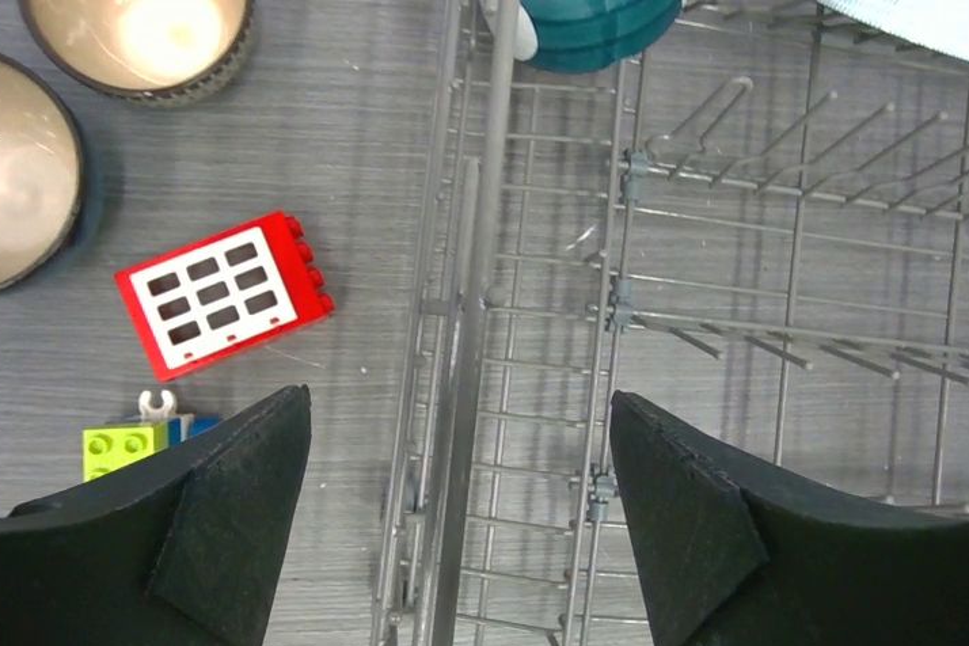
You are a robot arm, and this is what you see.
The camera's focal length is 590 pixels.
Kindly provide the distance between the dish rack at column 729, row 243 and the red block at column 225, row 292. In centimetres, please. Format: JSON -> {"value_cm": 31}
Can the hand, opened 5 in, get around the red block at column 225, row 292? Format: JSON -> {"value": true}
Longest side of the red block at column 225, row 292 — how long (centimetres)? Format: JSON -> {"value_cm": 10}
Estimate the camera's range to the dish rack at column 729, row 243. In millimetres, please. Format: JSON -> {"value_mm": 384}
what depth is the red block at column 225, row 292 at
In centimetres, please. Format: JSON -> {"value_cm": 32}
